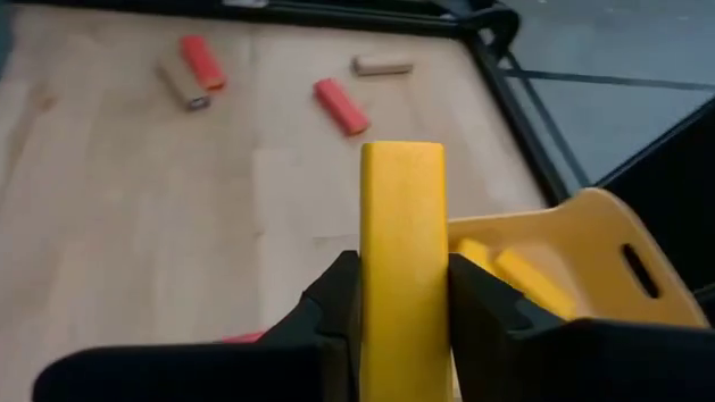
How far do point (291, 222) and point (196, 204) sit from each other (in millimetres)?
81

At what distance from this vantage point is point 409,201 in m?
0.099

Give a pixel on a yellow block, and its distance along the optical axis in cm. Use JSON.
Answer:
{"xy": [400, 214], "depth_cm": 9.8}

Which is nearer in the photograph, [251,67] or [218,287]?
[218,287]

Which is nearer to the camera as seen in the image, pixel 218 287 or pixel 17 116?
pixel 218 287

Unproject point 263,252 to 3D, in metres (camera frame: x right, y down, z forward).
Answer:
(-0.077, 0.042, 0.302)

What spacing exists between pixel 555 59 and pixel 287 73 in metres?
2.347

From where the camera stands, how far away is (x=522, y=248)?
0.351m

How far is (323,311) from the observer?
6.9 centimetres

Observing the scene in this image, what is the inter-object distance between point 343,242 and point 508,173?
216 millimetres

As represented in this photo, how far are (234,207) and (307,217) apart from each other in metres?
0.063

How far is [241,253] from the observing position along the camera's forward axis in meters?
0.297

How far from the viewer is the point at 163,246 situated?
287 mm

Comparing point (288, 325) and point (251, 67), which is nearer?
point (288, 325)

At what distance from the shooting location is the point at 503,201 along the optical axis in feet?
1.276

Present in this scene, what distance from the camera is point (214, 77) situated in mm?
383

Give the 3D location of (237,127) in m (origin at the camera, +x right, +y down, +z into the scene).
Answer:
(-0.120, -0.073, 0.368)

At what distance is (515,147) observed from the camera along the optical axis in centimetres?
44.3
